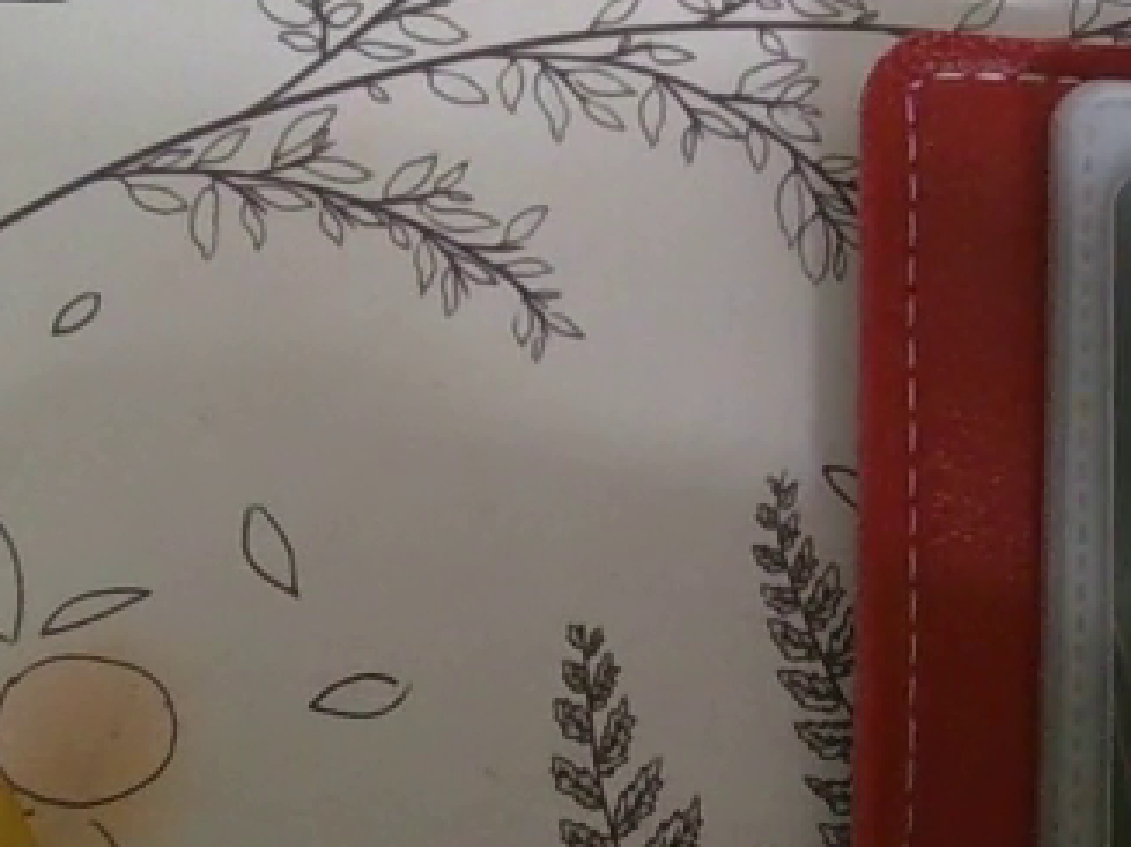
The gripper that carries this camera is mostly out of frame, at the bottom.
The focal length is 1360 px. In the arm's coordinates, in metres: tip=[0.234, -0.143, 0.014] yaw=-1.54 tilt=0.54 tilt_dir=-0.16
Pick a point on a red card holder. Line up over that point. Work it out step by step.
Red card holder: at (959, 109)
Going straight down, the gripper lands at: (685, 813)
Gap right in the picture: about 0.020 m
Gap up in the picture: about 0.050 m
Picture right, in the arm's axes = (cos(yaw), sin(yaw)) = (cos(-1.54), sin(-1.54)) = (0.031, -1.000)
Picture up, in the arm's axes = (-sin(yaw), cos(yaw)) = (1.000, 0.031)
Move = gap right * picture right + gap up * picture up = 0.020 * (0.031, -1.000) + 0.050 * (1.000, 0.031) = (0.051, -0.018) m
Target = tip + move = (0.234, -0.143) + (0.051, -0.018) = (0.285, -0.161) m
Distance to move = sqrt(0.051^2 + (-0.018)^2) = 0.054 m
Lined up already (within 0.02 m)? 0.054 >= 0.02, so no
